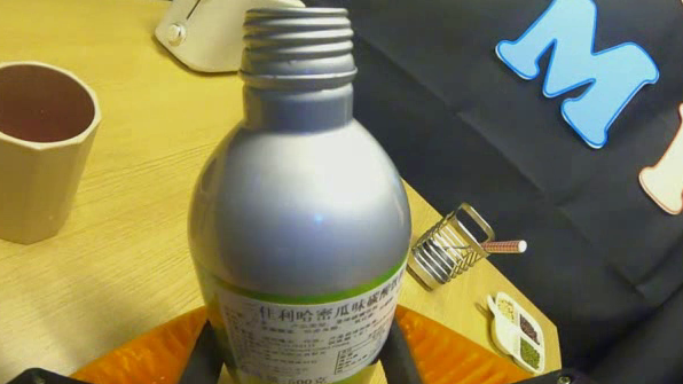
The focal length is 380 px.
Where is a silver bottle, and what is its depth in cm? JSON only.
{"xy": [297, 216], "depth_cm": 7.9}
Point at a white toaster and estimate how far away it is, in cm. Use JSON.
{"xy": [217, 15], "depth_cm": 49.0}
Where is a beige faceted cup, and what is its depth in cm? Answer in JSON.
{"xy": [33, 153], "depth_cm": 16.0}
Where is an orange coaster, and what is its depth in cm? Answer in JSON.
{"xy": [136, 362], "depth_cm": 9.3}
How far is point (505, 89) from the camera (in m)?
0.666
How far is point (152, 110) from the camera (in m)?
0.416
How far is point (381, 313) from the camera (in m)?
0.099
